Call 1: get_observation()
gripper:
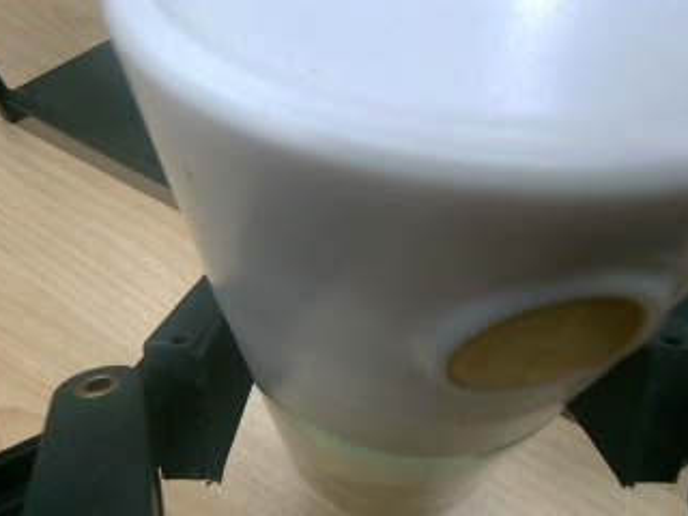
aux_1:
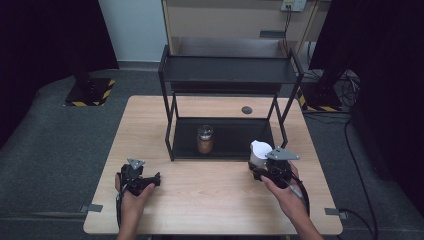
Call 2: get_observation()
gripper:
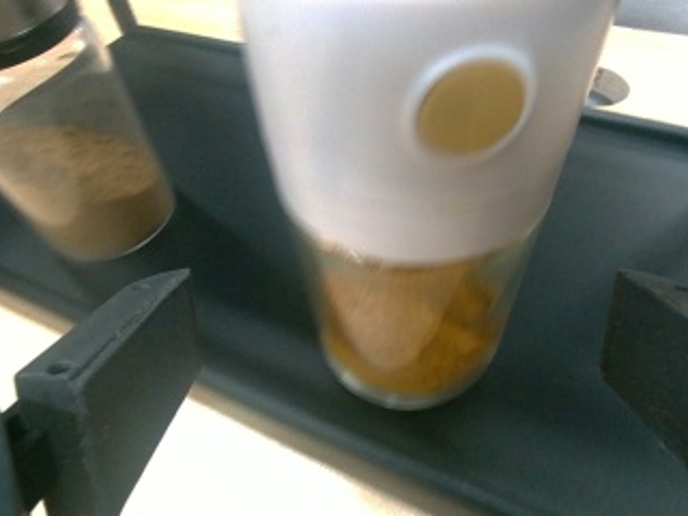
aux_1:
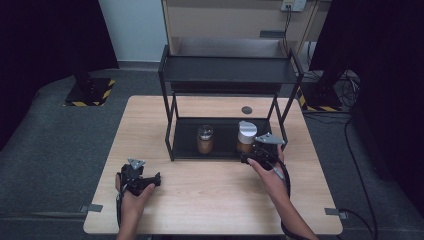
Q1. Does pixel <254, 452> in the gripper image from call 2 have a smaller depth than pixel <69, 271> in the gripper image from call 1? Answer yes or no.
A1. yes

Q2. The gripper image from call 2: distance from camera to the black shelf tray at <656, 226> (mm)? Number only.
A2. 192

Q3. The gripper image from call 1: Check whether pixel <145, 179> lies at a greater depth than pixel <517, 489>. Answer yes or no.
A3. yes

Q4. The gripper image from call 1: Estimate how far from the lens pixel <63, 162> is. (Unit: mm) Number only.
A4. 249

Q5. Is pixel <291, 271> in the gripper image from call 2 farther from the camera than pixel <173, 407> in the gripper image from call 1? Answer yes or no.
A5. yes

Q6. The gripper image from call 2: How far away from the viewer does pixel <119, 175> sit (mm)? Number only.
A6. 172

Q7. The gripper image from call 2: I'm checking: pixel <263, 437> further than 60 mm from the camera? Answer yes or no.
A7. yes

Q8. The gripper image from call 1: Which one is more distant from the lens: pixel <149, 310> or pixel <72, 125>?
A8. pixel <72, 125>

